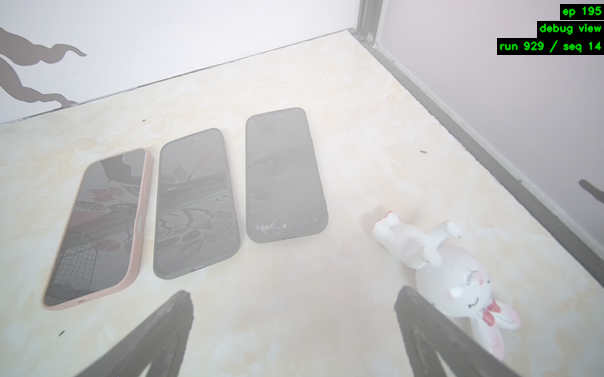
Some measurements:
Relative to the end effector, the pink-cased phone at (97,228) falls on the left.
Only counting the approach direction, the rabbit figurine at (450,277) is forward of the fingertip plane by 1 in.
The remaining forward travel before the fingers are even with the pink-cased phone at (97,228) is 4 in.
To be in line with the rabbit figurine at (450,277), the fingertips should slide 4 in to the right.
